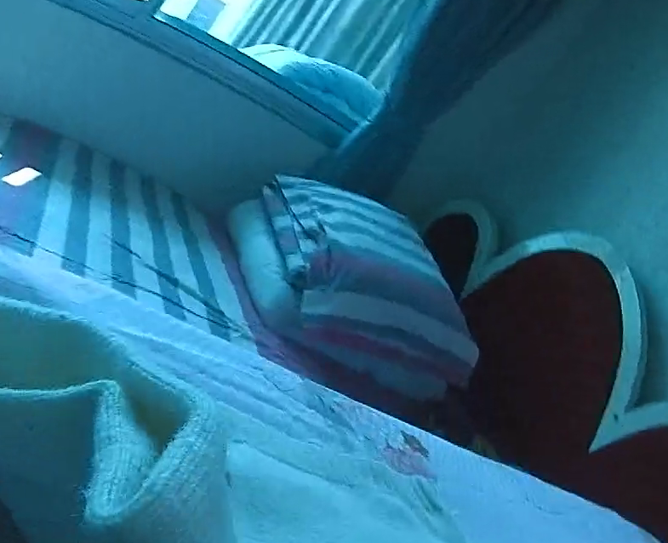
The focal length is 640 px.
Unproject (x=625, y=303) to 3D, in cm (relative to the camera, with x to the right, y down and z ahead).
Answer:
(71.8, 4.2, 145.0)

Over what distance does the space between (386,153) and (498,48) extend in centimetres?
53.4

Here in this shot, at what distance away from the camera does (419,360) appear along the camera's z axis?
57.63 inches

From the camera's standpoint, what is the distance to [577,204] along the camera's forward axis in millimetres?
1810

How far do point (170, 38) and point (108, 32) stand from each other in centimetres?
17.7

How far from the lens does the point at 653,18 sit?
1.810 metres

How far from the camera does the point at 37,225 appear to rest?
1.117 metres

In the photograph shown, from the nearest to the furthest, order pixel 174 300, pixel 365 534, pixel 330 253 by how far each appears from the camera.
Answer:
1. pixel 365 534
2. pixel 174 300
3. pixel 330 253

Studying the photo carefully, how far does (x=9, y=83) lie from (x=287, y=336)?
1062 millimetres

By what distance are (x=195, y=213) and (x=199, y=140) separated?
22.9 cm

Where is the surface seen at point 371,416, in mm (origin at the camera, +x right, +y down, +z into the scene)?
(31, 116, 508)

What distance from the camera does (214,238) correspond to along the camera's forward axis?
5.631 feet

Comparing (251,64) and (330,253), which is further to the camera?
(251,64)

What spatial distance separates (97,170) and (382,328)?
34.17 inches

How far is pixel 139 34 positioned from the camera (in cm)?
167.3

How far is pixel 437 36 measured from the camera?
6.112 ft

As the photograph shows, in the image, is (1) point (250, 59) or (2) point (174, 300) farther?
(1) point (250, 59)

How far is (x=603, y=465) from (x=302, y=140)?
127.1 centimetres

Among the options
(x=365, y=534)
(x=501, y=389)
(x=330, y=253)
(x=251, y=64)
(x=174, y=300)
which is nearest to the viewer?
(x=365, y=534)

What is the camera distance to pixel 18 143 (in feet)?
4.813

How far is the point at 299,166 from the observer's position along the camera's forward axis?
6.576ft

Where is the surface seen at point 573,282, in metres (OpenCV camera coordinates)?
(0.631, 0.002, 1.597)

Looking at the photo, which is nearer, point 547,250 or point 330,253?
point 330,253
